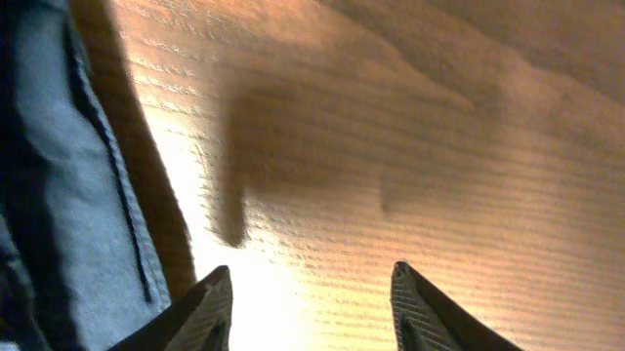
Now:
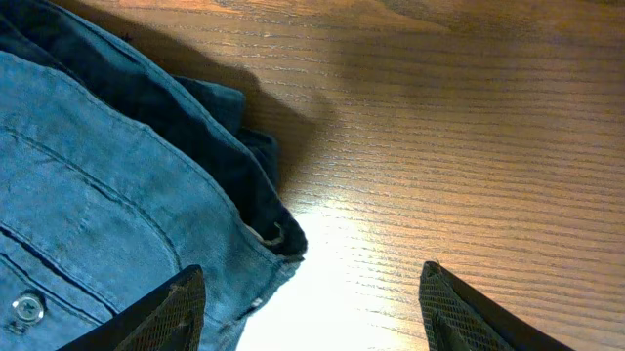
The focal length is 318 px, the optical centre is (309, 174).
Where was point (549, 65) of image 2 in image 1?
[561, 166]
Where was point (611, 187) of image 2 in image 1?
[581, 296]
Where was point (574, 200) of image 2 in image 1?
[548, 308]
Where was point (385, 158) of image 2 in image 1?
[363, 259]
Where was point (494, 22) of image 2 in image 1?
[521, 105]
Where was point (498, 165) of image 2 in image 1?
[488, 271]
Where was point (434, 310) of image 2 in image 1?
on the gripper
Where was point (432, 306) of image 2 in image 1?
on the gripper
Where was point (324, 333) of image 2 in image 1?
out of view
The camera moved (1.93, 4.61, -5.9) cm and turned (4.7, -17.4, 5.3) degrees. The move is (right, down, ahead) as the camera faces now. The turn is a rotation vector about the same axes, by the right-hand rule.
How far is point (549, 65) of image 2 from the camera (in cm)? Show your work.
In image 1: (561, 166)
Lens distortion: small
With the camera's turn undone = (561, 166) rotated by (-4.7, 17.4, -5.3) degrees = (774, 156)
Parallax in x = 774 - 549 = 225 px
Pixels from centre = 774 - 309 = 465 px
Depth = (focal length × move right - pixels from centre × move ahead) / parallax = (318 × 1.93 - 465 × (-5.9)) / 225 = (613.74 - (-2743.5)) / 225 = 3357.24 / 225 = 14.9 cm
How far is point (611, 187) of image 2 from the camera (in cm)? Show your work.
In image 1: (581, 296)
Lens distortion: small
With the camera's turn undone = (581, 296) rotated by (-4.7, 17.4, -5.3) degrees = (858, 346)
Parallax in x = 858 - 611 = 247 px
Pixels from centre = 858 - 309 = 549 px
Depth = (focal length × move right - pixels from centre × move ahead) / parallax = (318 × 1.93 - 549 × (-5.9)) / 247 = (613.74 - (-3239.1)) / 247 = 3852.84 / 247 = 15.6 cm
